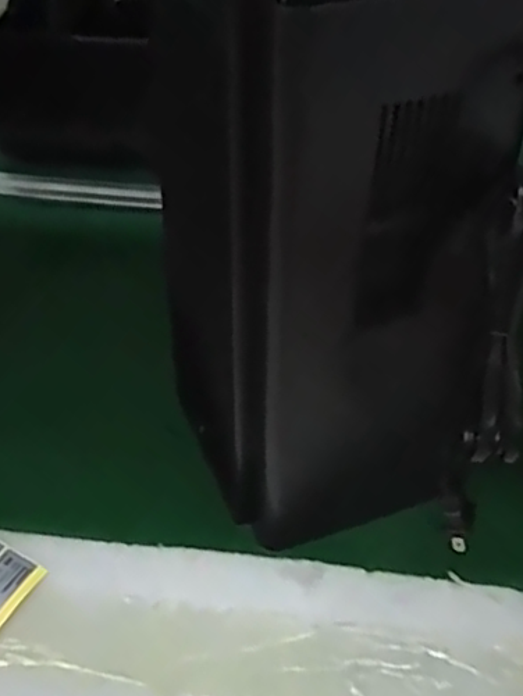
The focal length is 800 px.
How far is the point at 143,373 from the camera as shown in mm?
893

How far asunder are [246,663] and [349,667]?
0.059 meters

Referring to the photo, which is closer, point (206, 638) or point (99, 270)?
point (206, 638)

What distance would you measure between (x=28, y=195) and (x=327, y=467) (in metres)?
0.477

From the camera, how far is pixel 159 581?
1.619 feet

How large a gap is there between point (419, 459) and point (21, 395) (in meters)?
0.433

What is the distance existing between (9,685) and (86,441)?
41.4 centimetres

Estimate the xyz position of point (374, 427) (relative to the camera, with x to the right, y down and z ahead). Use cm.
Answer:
(7.3, 5.1, 51.3)

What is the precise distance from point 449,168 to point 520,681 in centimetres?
28.8

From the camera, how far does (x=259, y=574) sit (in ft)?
1.628

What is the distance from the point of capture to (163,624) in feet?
1.563

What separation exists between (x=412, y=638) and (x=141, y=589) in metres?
0.165

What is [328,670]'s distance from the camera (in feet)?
1.504

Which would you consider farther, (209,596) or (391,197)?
(209,596)

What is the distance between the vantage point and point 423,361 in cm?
49.2

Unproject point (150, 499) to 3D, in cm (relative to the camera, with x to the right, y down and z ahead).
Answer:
(-12.3, 16.8, 89.0)

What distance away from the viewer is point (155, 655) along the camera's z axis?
46.4 cm

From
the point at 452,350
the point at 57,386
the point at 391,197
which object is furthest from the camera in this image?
the point at 57,386

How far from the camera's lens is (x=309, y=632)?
474 millimetres

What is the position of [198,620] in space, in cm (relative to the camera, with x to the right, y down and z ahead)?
(-3.8, 16.3, 47.9)

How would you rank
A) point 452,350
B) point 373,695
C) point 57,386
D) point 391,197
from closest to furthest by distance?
point 391,197 < point 373,695 < point 452,350 < point 57,386

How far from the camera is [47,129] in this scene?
2.913 feet

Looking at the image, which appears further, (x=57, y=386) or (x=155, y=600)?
(x=57, y=386)
